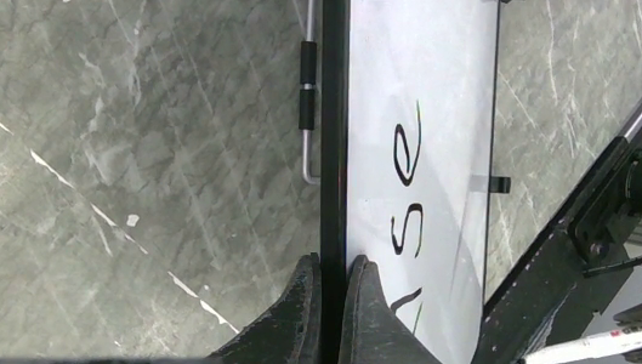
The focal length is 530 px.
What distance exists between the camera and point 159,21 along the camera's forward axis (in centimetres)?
30.6

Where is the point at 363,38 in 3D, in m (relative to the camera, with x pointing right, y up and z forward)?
(0.012, 0.038, 0.142)

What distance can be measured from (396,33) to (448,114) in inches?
2.93

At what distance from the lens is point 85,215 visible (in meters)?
0.298

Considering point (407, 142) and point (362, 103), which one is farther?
point (407, 142)

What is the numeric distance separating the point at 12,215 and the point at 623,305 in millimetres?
547

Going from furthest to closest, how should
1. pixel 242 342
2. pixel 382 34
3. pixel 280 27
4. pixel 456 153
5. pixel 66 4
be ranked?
pixel 280 27, pixel 66 4, pixel 456 153, pixel 382 34, pixel 242 342

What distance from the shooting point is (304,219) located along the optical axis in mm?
357

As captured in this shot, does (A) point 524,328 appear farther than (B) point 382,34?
Yes

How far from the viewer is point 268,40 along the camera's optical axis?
1.100ft

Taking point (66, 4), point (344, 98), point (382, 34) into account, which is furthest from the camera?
point (66, 4)

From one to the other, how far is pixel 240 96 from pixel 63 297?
6.01 inches

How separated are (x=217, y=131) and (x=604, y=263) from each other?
397 mm

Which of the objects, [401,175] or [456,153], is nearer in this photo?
[401,175]

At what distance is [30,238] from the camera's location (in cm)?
28.8

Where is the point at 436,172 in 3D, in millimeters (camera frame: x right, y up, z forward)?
(49, 4, 217)

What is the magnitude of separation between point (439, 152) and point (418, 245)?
0.147ft

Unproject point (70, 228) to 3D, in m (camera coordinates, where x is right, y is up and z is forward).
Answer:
(-0.136, -0.026, 0.296)

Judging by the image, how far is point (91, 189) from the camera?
29.9 cm

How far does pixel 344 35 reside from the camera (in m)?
0.133

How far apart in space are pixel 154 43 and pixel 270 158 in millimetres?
94

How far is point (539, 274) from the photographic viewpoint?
0.460 meters

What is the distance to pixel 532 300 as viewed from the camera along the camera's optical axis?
0.459 meters
